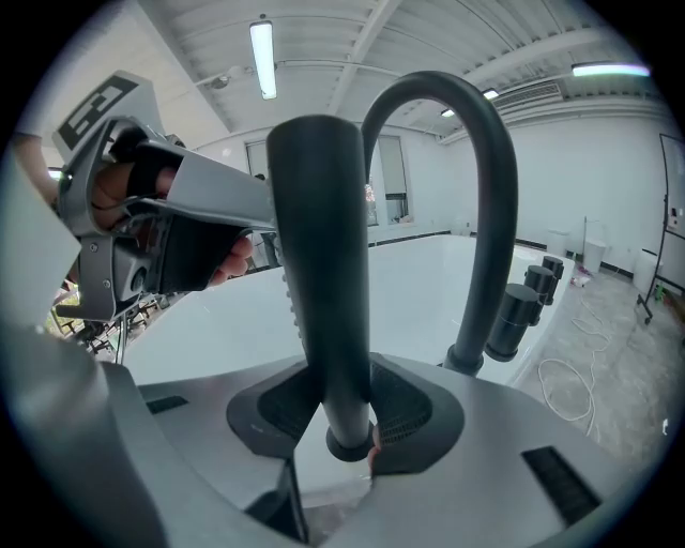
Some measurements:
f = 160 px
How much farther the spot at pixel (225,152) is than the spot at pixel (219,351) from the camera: one hundred twenty-seven centimetres.
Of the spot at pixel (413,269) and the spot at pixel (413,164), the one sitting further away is the spot at pixel (413,164).
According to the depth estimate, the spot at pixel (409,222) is three hundred sixty-six centimetres from the camera.
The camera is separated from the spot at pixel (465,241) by seventy-nine centimetres.
